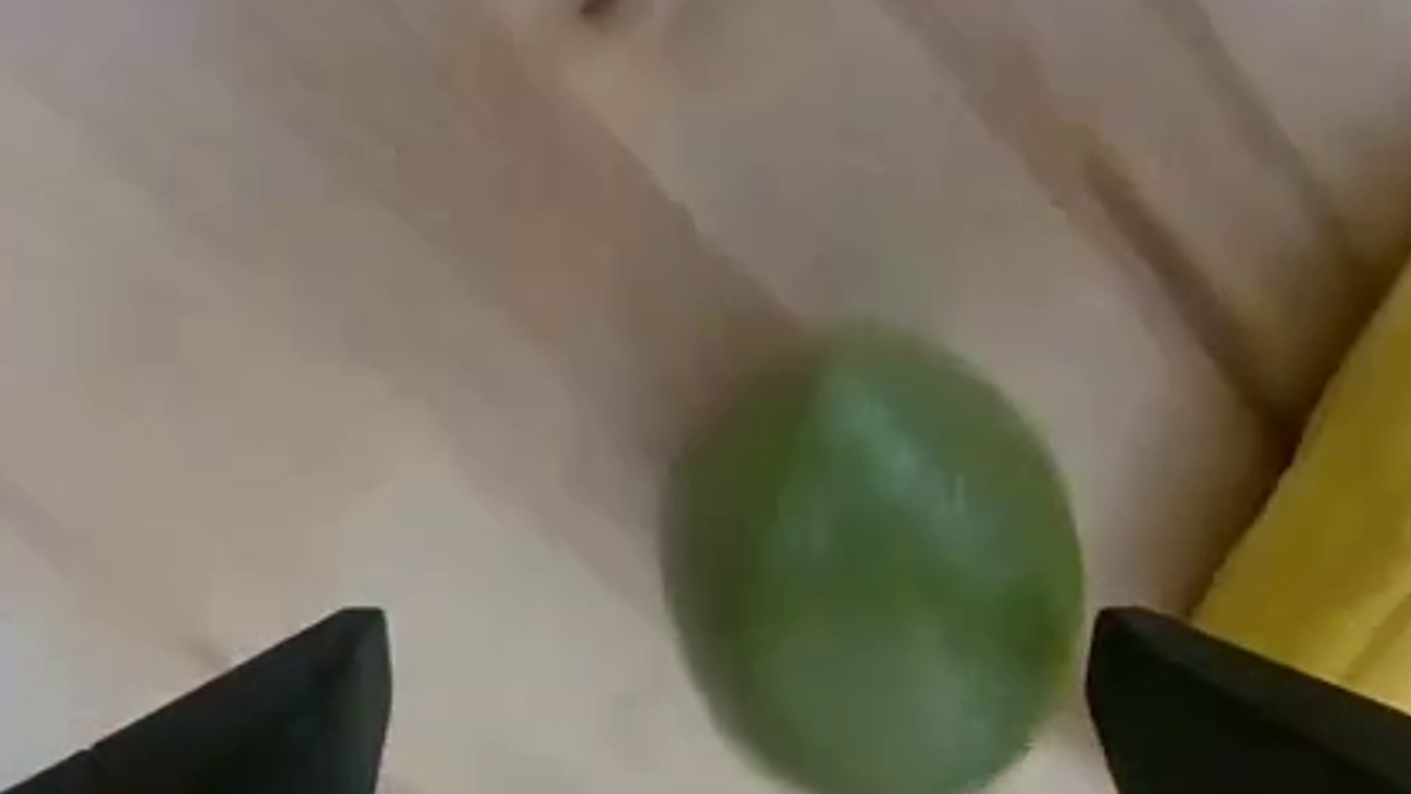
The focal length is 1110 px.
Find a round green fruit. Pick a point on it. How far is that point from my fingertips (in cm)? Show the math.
Where the fingertips would meet: pixel (770, 670), depth ≈ 10.9 cm
Round green fruit: pixel (874, 570), depth ≈ 13.9 cm
Forward = object depth - fingertip depth = 13.9 - 10.9 = 3.0 cm
Right of the fingertips ≈ 1.6 cm
Down from the fingertips ≈ -0.7 cm
Straight-line distance = sqrt(forward^2 + right^2 + down^2) = sqrt(3.0^2 + 1.6^2 + (-0.7)^2) = 3.5 cm
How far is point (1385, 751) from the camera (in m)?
0.074
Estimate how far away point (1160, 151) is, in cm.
13.4
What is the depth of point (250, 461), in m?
0.149
